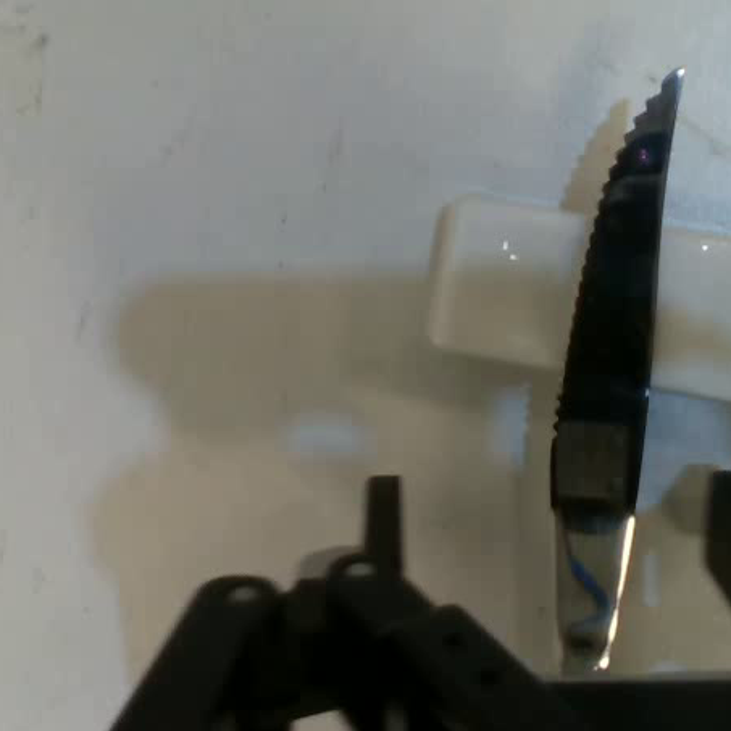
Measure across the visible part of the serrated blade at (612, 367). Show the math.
True size ≈ 1.6 cm
Edge pixels: (565, 362), (649, 372)
Size in pixels = sqrt((649 - 565)^2 + (372 - 362)^2) = 85 px
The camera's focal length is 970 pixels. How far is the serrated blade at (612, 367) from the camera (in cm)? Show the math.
Depth = focal length * true size / size in pixels = 970 * 1.6 / 85 = 18.3 cm
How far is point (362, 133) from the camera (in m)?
0.21
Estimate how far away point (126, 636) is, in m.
0.23
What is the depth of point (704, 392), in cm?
19.9
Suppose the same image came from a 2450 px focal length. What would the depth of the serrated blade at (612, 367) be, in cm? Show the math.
Depth = focal length * true size / size in pixels = 2450 * 1.6 / 85 = 46.1 cm
